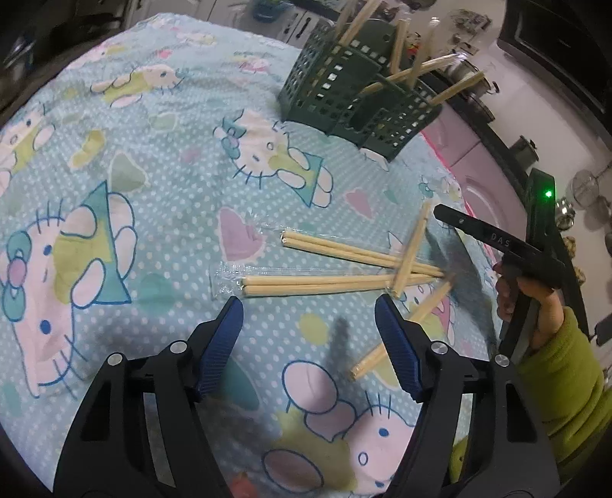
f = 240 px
ok so the surface at (395, 164) and the surface at (443, 333), which one is further away from the camera in this shot
[A] the surface at (443, 333)
[B] the surface at (395, 164)
=> [B] the surface at (395, 164)
How far is the patterned tablecloth at (161, 214) from where the picture was taken?
[A] 23 centimeters
[B] 12 centimeters
=> [B] 12 centimeters
What distance is the surface at (374, 298) from the camera at?
[A] 30 centimeters
[B] 16 centimeters
=> [B] 16 centimeters
Looking at this photo, is the dark green lattice utensil holder at (356, 99) or the surface at (244, 400) farther from where the picture was taken?
[A] the dark green lattice utensil holder at (356, 99)
[B] the surface at (244, 400)
=> [A] the dark green lattice utensil holder at (356, 99)
camera to the surface at (189, 119) distance pls
[A] 8 centimeters
[B] 16 centimeters
=> [B] 16 centimeters
Which object lies further away from the lens, the surface at (175, 347) or the surface at (235, 282)?
[A] the surface at (175, 347)
[B] the surface at (235, 282)
=> [B] the surface at (235, 282)
